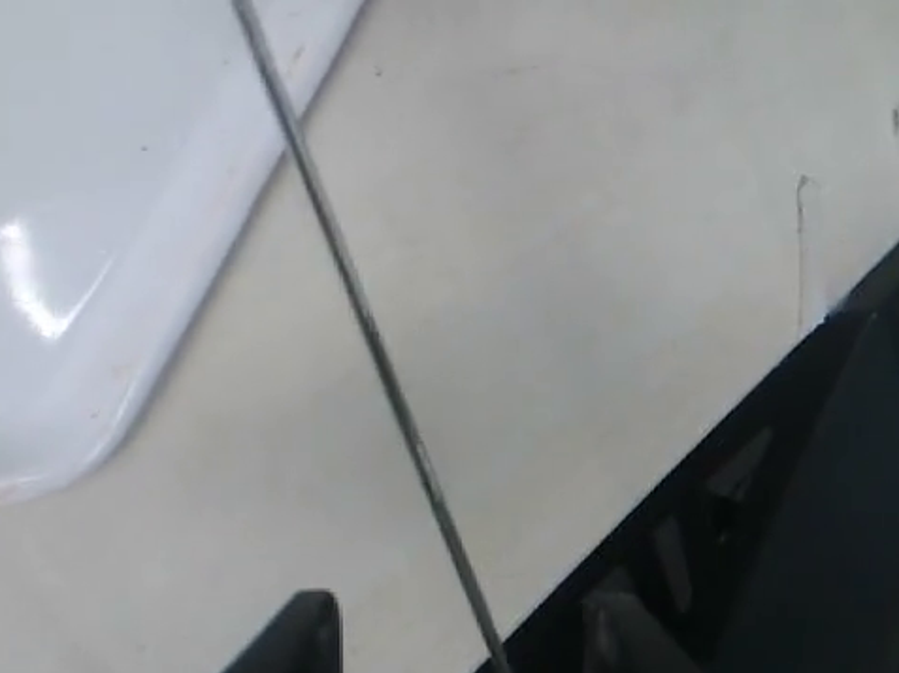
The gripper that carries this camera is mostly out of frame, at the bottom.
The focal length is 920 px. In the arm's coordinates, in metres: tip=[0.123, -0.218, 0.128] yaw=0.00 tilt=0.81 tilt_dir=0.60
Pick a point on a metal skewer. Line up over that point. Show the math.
Metal skewer: pixel (255, 32)
Going straight down, the gripper lands at: (112, 574)
Gap right in the picture ≈ 0.033 m
Gap up in the picture ≈ 0.137 m
Picture right, in the arm's axes = (cos(yaw), sin(yaw)) = (cos(0.00), sin(0.00)) = (1.000, 0.000)
Picture up, in the arm's axes = (-sin(yaw), cos(yaw)) = (0.000, 1.000)
Move = gap right × picture right + gap up × picture up = 0.033 × (1.000, 0.000) + 0.137 × (0.000, 1.000) = (0.033, 0.137) m
New position = tip + move = (0.123, -0.218) + (0.033, 0.137) = (0.156, -0.081) m
Distance to move = √(0.033² + 0.137²) = 0.141 m
Already lined up (within 0.02 m)? 0.141 ≥ 0.02, so no
